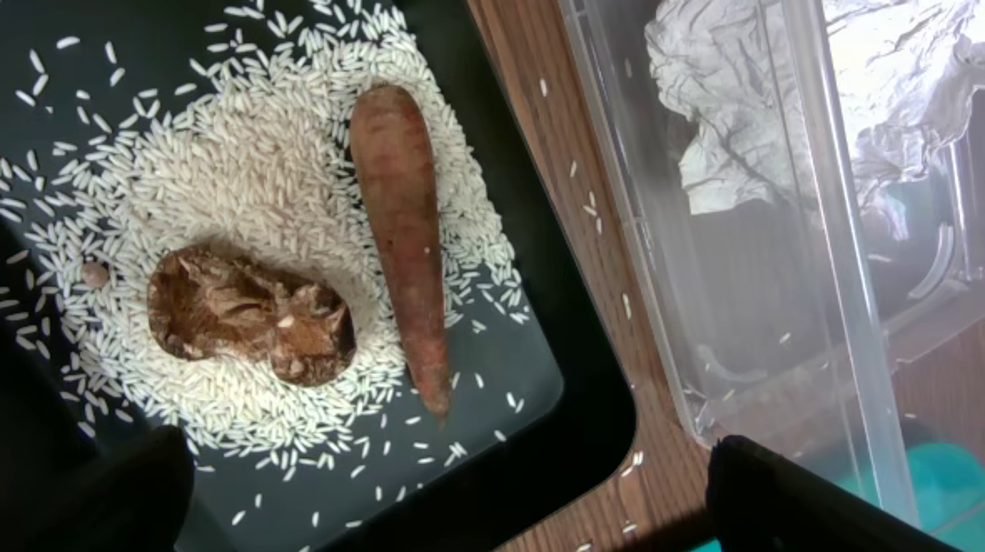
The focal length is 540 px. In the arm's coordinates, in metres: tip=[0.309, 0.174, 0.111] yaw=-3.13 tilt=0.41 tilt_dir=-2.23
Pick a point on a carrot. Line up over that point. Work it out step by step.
Carrot: pixel (403, 237)
Where the gripper would land: (371, 313)
Error right in the image ≈ 0.008 m
Error up in the image ≈ 0.030 m
Image right, in the arm's axes = (cos(yaw), sin(yaw)) = (cos(-3.13), sin(-3.13)) = (-1.000, -0.012)
Image up, in the arm's axes = (-sin(yaw), cos(yaw)) = (0.012, -1.000)
Move = error right * image right + error up * image up = 0.008 * (-1.000, -0.012) + 0.030 * (0.012, -1.000) = (-0.008, -0.030) m
Target = tip + move = (0.309, 0.174) + (-0.008, -0.030) = (0.301, 0.144) m
Length of the move = sqrt((-0.008)^2 + (-0.030)^2) = 0.031 m
Lined up already (within 0.02 m)? 0.031 >= 0.02, so no
